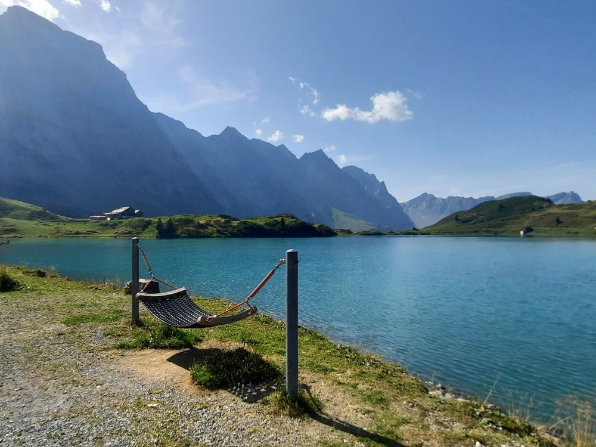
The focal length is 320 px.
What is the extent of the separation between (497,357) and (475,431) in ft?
40.6

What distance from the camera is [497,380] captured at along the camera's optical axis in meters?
15.0

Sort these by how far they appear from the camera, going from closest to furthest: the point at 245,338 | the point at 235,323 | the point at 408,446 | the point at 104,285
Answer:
the point at 408,446 → the point at 245,338 → the point at 235,323 → the point at 104,285

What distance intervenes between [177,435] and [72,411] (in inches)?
113

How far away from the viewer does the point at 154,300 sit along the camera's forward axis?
1273 centimetres

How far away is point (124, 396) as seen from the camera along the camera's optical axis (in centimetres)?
842

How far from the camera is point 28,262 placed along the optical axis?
5725 centimetres

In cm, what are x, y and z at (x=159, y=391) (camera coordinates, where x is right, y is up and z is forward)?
(-379, -459, 875)

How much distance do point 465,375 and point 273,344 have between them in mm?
9622

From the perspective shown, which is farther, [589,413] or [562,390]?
[562,390]

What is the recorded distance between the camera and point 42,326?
46.1 feet

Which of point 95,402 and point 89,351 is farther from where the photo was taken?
point 89,351

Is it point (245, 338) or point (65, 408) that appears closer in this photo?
point (65, 408)

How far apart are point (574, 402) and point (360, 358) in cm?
887

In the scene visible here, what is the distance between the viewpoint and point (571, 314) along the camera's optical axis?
29.2m

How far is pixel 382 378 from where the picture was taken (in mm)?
11664

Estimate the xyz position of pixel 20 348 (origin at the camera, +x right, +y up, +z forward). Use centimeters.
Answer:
(-993, -449, 1145)

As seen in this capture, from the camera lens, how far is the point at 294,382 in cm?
833

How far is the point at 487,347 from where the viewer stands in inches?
785

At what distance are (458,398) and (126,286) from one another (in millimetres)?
22094

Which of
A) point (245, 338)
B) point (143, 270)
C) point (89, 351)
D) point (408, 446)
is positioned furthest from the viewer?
point (143, 270)

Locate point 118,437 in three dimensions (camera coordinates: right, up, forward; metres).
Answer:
(-3.72, -4.44, 6.64)

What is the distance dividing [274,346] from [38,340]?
30.0 feet
